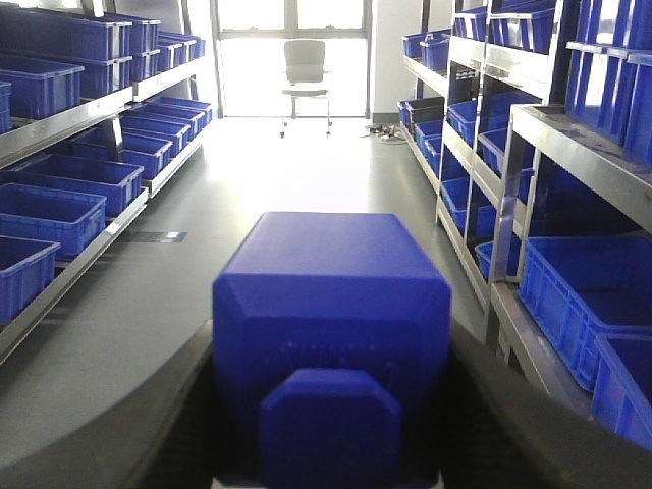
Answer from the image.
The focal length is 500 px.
Q: How far does the camera sit from pixel (646, 44), in m? Digits only.
A: 0.88
Q: 0.05 m: is pixel (468, 464) farther than that from the camera?
A: Yes.
Q: Is pixel (93, 434) farther from the camera than pixel (213, 333), or is it the other way around?
A: pixel (213, 333)
